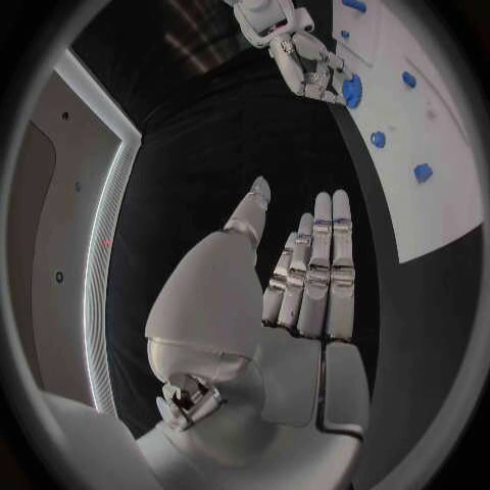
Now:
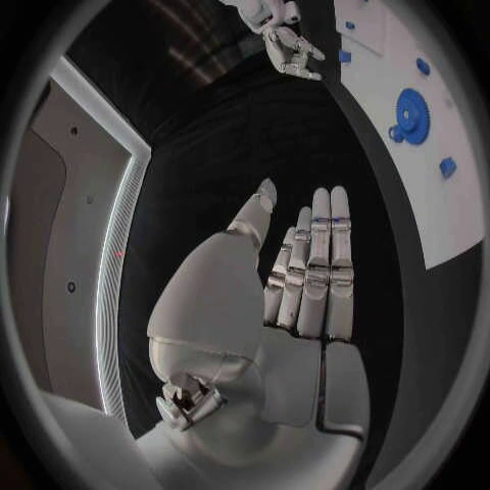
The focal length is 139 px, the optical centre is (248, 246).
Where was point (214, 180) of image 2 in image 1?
[205, 171]
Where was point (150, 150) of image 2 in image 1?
[140, 137]
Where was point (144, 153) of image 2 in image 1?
[134, 140]
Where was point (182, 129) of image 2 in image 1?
[174, 117]
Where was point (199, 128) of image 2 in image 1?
[192, 117]
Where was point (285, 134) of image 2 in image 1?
[277, 130]
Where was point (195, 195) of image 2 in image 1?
[185, 185]
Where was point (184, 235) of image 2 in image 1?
[173, 224]
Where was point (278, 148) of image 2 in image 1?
[269, 144]
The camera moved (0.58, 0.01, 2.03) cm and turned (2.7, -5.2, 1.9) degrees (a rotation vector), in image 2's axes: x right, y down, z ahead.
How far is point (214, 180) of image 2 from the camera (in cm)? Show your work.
Same point in image 1: (205, 171)
Lens distortion: too large to triangulate
Depth: about 77.2 cm
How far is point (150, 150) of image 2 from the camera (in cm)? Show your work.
Same point in image 1: (140, 137)
Lens distortion: too large to triangulate
Depth: about 120.5 cm
